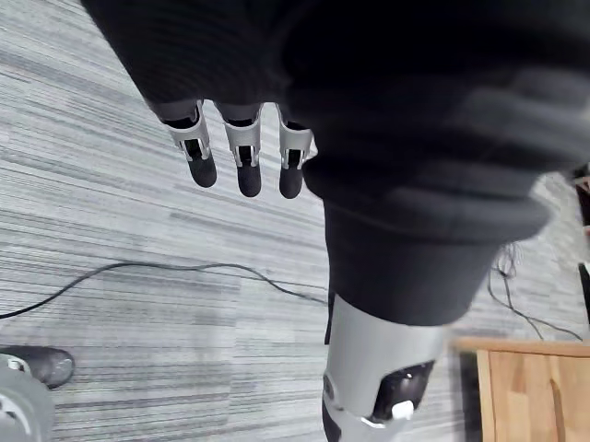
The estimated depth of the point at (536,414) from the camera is eighty-three centimetres.
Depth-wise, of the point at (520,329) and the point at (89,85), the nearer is the point at (89,85).
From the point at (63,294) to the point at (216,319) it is twenty-eight centimetres.
